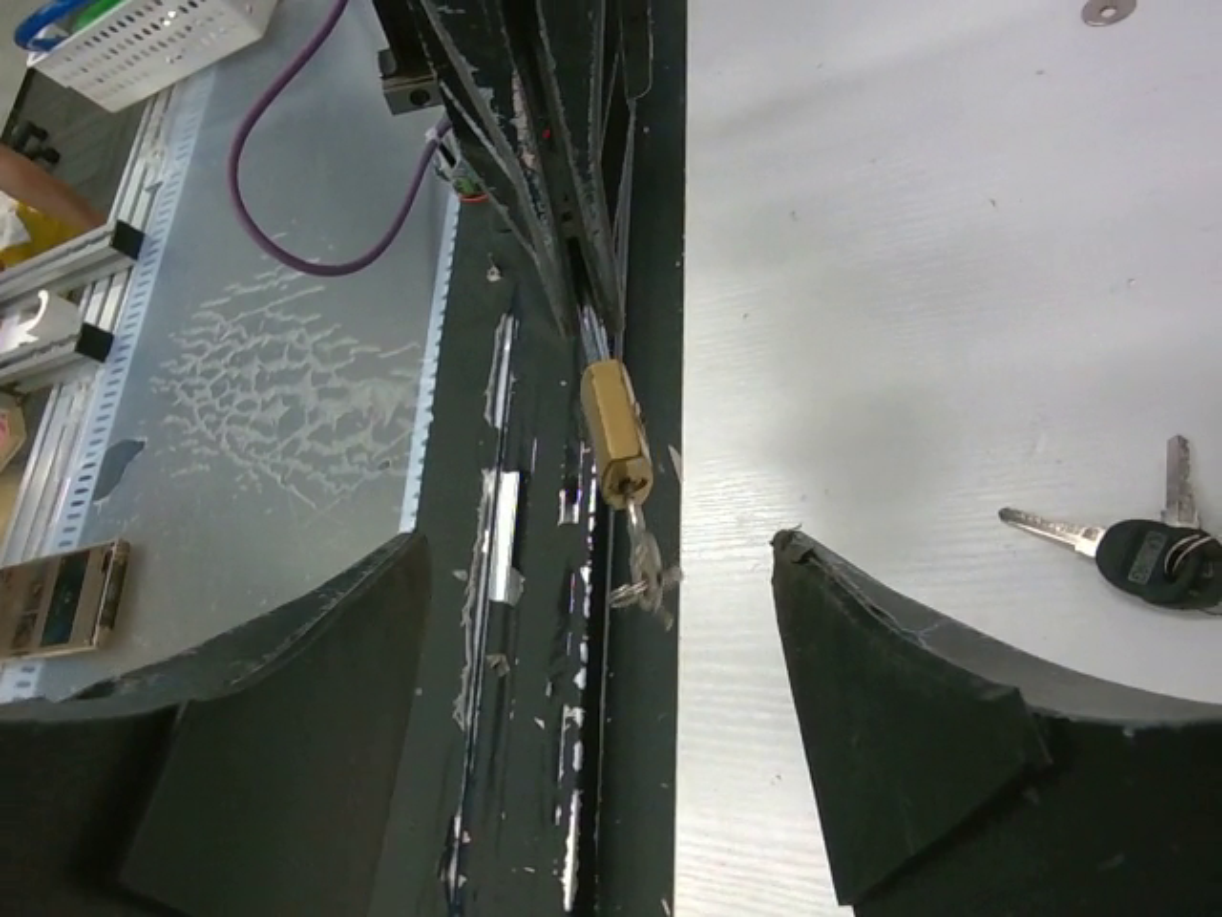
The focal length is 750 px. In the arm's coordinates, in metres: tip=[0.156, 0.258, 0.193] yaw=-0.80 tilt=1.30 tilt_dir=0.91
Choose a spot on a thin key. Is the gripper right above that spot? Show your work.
Thin key: at (1180, 505)
Where the gripper would land: (805, 650)
Error right in the image ≈ 0.137 m
Error up in the image ≈ 0.041 m
Image right, in the arm's axes = (cos(yaw), sin(yaw)) = (cos(-0.80), sin(-0.80)) = (0.697, -0.717)
Image up, in the arm's axes = (-sin(yaw), cos(yaw)) = (0.717, 0.697)
Move = error right × image right + error up × image up = 0.137 × (0.697, -0.717) + 0.041 × (0.717, 0.697) = (0.125, -0.070) m
New position = tip + move = (0.156, 0.258) + (0.125, -0.070) = (0.281, 0.188) m
Length of the move = √(0.125² + (-0.070)²) = 0.143 m
Lined up (within 0.02 m)? 0.143 ≥ 0.02, so no
